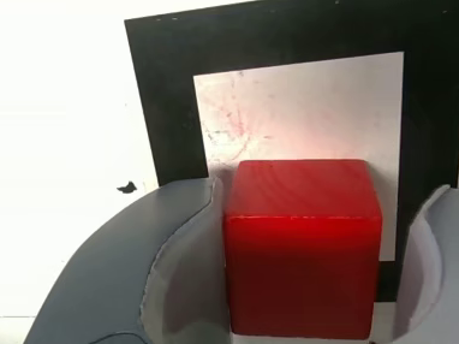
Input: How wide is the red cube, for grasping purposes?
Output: 0.04 m.
